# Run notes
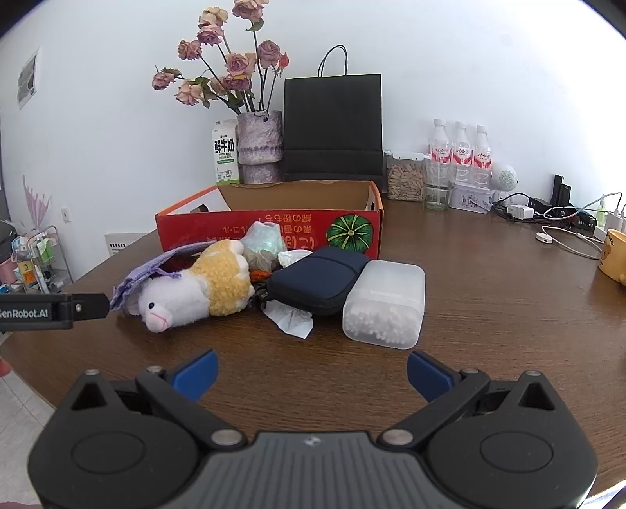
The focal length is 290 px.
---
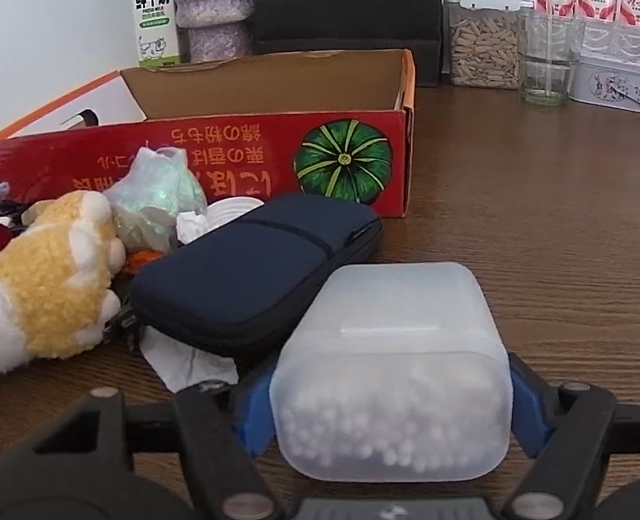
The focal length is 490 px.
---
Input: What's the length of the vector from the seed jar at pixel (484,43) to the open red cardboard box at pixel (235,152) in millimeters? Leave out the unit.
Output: 427
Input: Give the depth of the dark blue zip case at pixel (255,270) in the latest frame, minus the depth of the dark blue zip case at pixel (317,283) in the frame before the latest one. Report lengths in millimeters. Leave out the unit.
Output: -53
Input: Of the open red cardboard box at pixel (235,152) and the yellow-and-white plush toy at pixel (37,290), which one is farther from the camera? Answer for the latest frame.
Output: open red cardboard box
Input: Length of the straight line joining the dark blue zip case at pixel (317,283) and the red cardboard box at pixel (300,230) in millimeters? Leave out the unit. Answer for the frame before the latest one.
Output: 134
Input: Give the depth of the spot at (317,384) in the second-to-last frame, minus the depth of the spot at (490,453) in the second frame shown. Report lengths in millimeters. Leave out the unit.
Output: 103
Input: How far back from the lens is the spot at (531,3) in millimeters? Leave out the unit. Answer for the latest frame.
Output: 519
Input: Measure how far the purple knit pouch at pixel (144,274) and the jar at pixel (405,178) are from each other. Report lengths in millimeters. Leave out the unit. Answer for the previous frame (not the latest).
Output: 624
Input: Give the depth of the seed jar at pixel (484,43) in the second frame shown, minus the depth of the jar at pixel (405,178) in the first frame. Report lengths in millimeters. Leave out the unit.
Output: -105
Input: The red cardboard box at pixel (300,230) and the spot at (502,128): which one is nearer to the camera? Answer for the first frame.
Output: red cardboard box at pixel (300,230)
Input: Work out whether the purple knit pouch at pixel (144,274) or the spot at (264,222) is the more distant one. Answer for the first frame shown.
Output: spot at (264,222)
